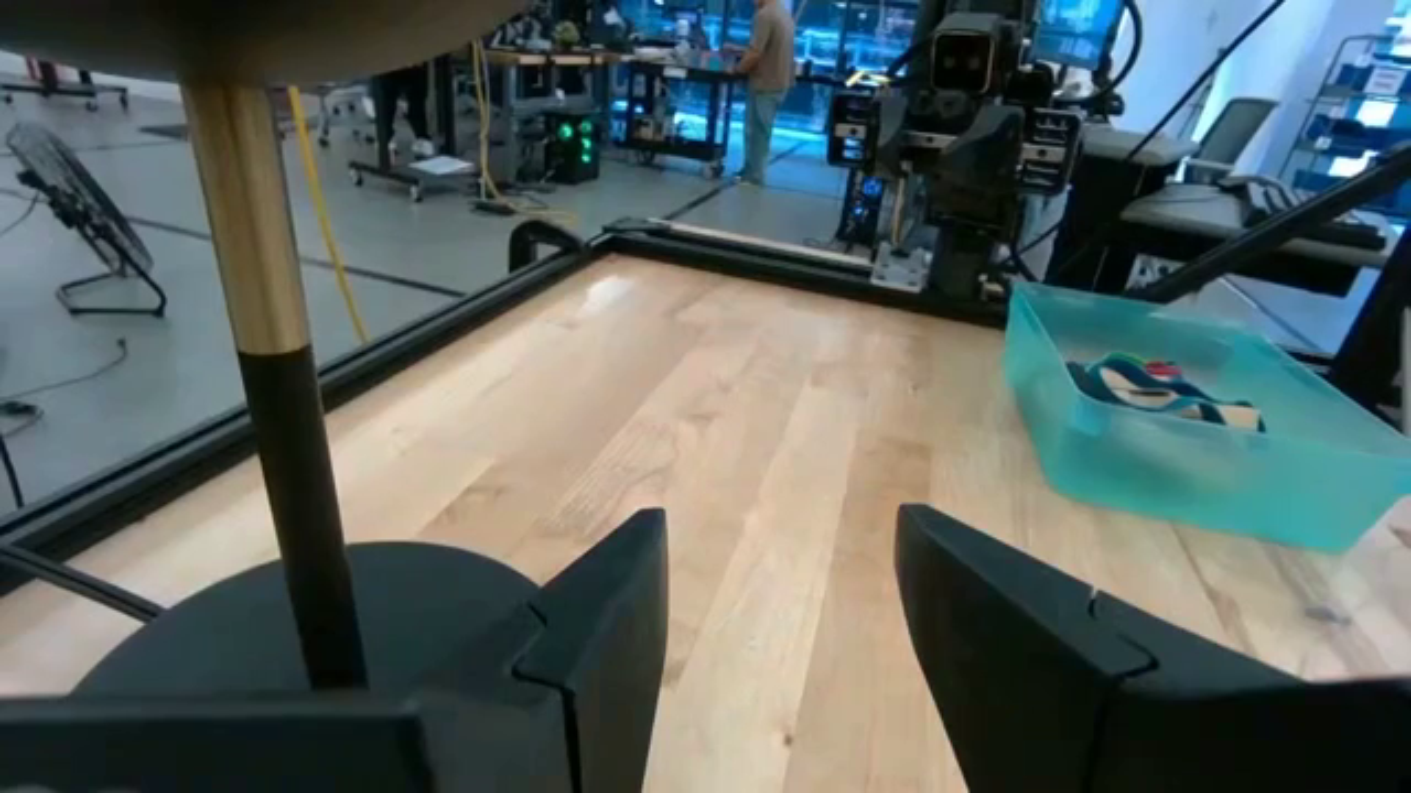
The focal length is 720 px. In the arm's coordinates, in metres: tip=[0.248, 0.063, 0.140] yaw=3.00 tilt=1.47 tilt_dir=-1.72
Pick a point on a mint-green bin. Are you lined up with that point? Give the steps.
Mint-green bin: at (1295, 485)
Where the gripper would land if lowered straight down: below the image
Gap right in the image ≈ 0.323 m
Gap up in the image ≈ 0.241 m
Image right, in the arm's axes = (cos(yaw), sin(yaw)) = (cos(3.00), sin(3.00)) = (-0.990, 0.141)
Image up, in the arm's axes = (-sin(yaw), cos(yaw)) = (-0.141, -0.990)
Move = gap right × image right + gap up × image up = 0.323 × (-0.990, 0.141) + 0.241 × (-0.141, -0.990) = (-0.354, -0.193) m
Target = tip + move = (0.248, 0.063) + (-0.354, -0.193) = (-0.106, -0.130) m
Distance to move = √((-0.354)² + (-0.193)²) = 0.403 m
Lined up (within 0.02 m)? 0.403 ≥ 0.02, so no
